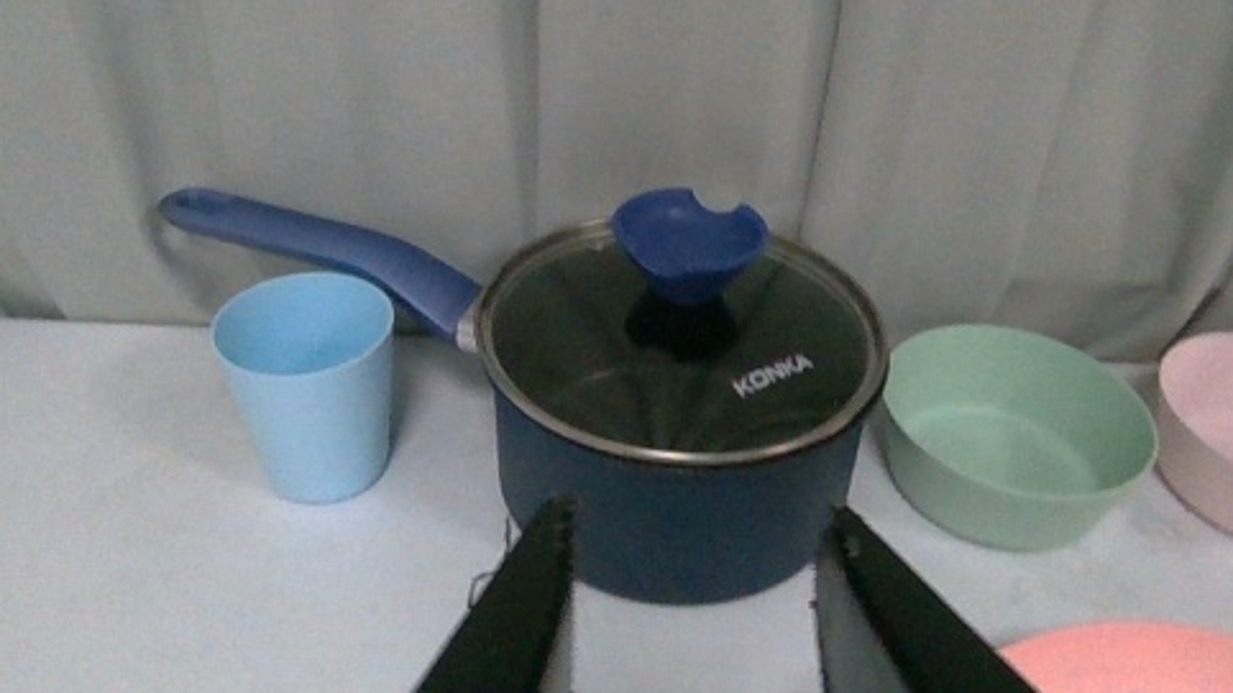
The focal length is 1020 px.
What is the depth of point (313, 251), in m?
0.47
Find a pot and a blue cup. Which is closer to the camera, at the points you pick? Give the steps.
Pot: pixel (694, 328), depth ≈ 41.6 cm
Blue cup: pixel (303, 341), depth ≈ 47.3 cm
Depths: 41.6 < 47.3
Answer: pot
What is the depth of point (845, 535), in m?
0.09
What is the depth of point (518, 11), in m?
0.44
